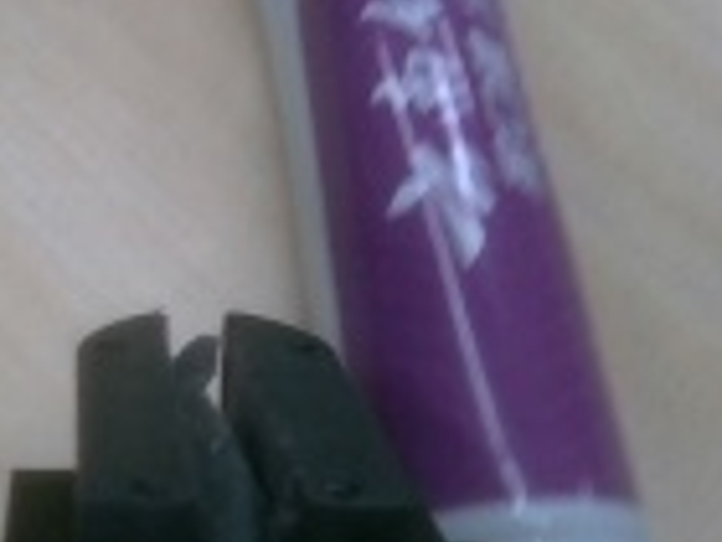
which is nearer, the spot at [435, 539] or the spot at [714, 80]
the spot at [435, 539]
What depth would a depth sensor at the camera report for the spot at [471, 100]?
around 14.0 centimeters
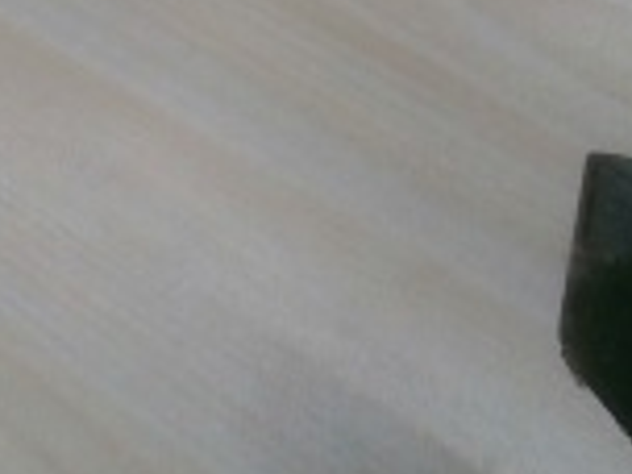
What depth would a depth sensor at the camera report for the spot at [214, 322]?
around 16.0 centimeters
